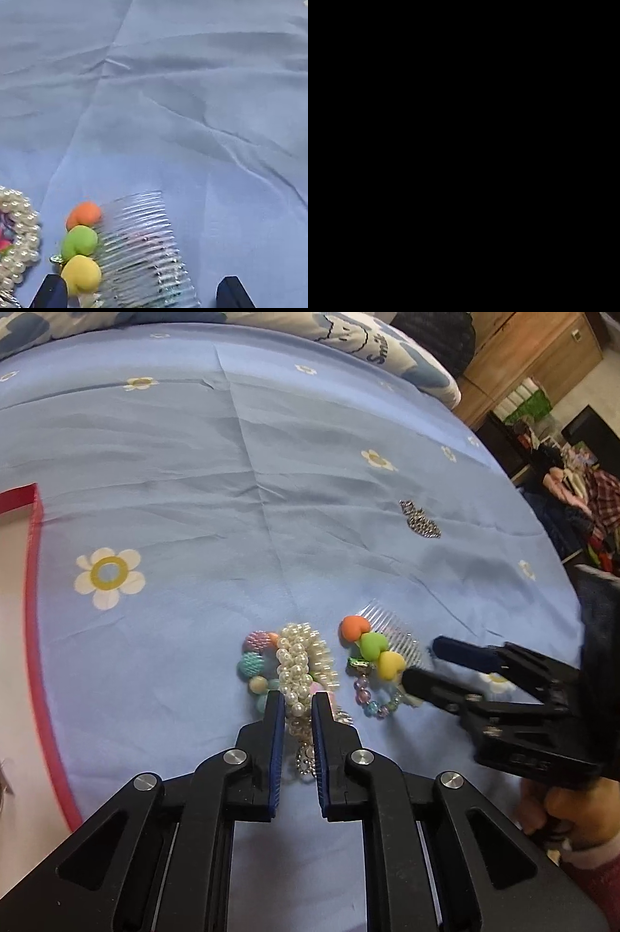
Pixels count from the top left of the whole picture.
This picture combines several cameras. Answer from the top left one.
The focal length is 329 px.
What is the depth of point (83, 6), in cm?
31.2
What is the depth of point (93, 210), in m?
0.156
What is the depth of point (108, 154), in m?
0.188
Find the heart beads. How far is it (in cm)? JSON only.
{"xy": [82, 244], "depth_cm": 14.2}
